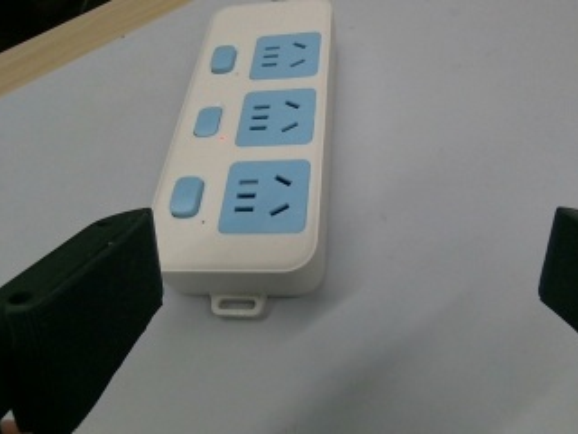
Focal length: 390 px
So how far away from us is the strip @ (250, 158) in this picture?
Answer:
approx. 16.8cm
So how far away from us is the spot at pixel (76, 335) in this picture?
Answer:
approx. 6.7cm
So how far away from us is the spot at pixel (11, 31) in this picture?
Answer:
approx. 154.5cm
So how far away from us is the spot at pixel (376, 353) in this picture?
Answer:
approx. 14.5cm
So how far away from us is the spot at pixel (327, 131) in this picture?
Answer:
approx. 18.0cm
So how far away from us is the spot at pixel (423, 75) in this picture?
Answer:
approx. 21.3cm
